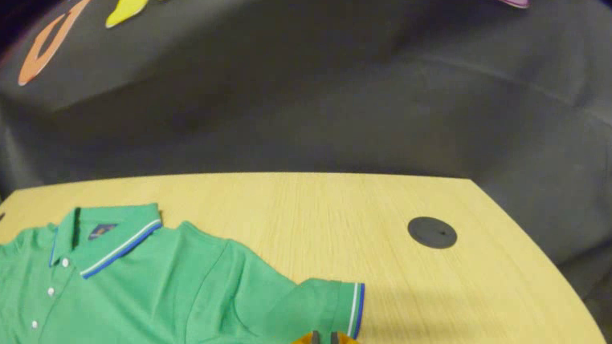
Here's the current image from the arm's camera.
(1) Range to point (263, 196)?
Solution: Approx. 305 millimeters.
(2) Does point (251, 88) lie beyond 500 millimeters of the camera? Answer yes or no.
Solution: No.
(3) distance from camera to point (329, 56)?
Solution: Approx. 302 millimeters.
